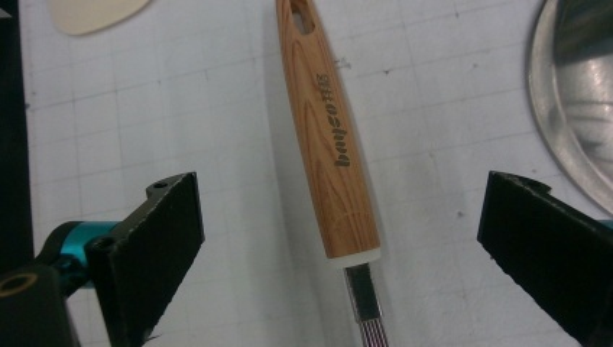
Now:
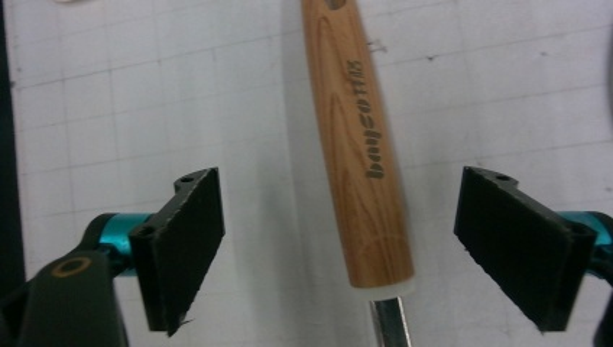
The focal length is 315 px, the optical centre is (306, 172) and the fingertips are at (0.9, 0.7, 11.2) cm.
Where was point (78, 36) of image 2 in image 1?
[88, 63]
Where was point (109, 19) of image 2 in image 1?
[115, 48]
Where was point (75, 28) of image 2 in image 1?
[85, 56]
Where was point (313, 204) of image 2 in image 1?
[295, 195]
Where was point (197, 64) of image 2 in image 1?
[192, 83]
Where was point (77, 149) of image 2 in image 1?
[85, 160]
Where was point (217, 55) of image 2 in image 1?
[209, 75]
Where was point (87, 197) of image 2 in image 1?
[94, 202]
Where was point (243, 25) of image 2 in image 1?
[231, 50]
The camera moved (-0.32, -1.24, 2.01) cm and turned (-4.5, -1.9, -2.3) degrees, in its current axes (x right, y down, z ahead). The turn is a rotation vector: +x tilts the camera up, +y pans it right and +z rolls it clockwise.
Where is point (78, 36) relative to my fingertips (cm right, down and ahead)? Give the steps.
Match in image 1: (88, 63)
Lens distortion: small
Corrected for the turn = (88, 63) rotated by (4.5, 1.9, 2.3) degrees = (102, 29)
Parallax in x = 102 - 78 = 24 px
Pixels from centre = 102 - 306 = -204 px
Depth = (focal length · move right - pixels from centre · move ahead) / parallax = (315 · (-0.32) - (-204) · 2.01) / 24 = (-100.8 - (-410.04)) / 24 = 309.24 / 24 = 12.9 cm
Right of the camera = (x - centre x) · depth / focal length = (78 - 306) · 12.9 / 315 = -9.3 cm
Down from the camera = (y - centre y) · depth / focal length = (36 - 172) · 12.9 / 315 = -5.6 cm
Offset = (right, down, depth) - fingertips = (-9.3, -5.6, 12.9) - (0.9, 0.7, 11.2) = (-10.2, -6.3, 1.7) cm
Would the fingertips close on that exact spot? no
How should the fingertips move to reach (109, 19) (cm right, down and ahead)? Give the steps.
Match in image 1: (115, 48)
Lens distortion: small
Corrected for the turn = (115, 48) rotated by (4.5, 1.9, 2.3) degrees = (128, 14)
Parallax in x = 128 - 109 = 19 px
Pixels from centre = 128 - 306 = -178 px
Depth = (focal length · move right - pixels from centre · move ahead) / parallax = (315 · (-0.32) - (-178) · 2.01) / 19 = (-100.8 - (-357.78)) / 19 = 256.98 / 19 = 13.5 cm
Right of the camera ≈ -8.6 cm
Down from the camera ≈ -6.6 cm
Offset = (right, down, depth) - fingertips = (-8.6, -6.6, 13.5) - (0.9, 0.7, 11.2) = (-9.5, -7.3, 2.3) cm
Would the fingertips close on that exact spot? no
